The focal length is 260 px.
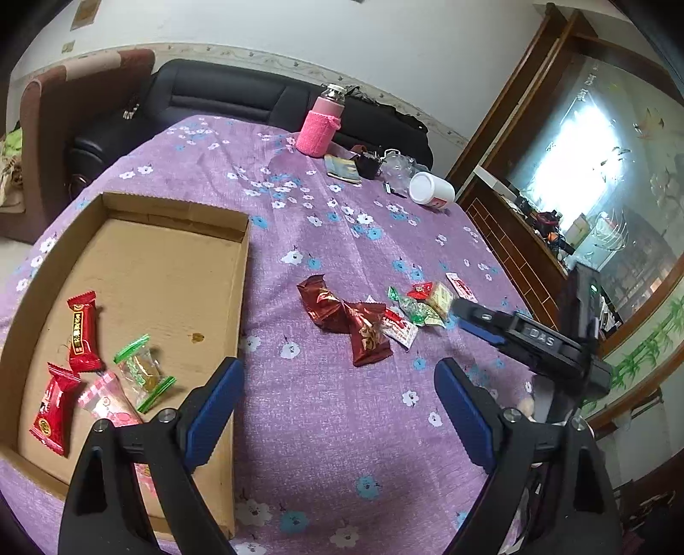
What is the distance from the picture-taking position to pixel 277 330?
0.798ft

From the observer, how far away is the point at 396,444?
20.9cm

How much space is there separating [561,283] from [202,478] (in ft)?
3.97

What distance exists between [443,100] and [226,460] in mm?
2065

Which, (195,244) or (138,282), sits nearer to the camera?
(138,282)

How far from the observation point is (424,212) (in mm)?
608

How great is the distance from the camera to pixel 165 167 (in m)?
0.32

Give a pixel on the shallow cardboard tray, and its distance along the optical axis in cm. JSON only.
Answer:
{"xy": [171, 273], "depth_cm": 22.5}

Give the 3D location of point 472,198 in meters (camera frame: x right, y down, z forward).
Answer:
(0.804, -0.536, 1.384)

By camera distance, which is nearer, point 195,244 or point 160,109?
point 195,244

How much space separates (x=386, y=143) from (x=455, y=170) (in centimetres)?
53.2

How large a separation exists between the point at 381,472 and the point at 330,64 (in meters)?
1.83

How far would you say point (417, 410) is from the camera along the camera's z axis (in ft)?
0.80

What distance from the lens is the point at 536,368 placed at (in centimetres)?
18.4

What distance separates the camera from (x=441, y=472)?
0.20m

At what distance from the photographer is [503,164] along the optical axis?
49.52 inches

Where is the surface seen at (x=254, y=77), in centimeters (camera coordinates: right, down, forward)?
(-47.3, -115.9, 105.3)

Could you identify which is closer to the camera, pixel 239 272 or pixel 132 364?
pixel 132 364
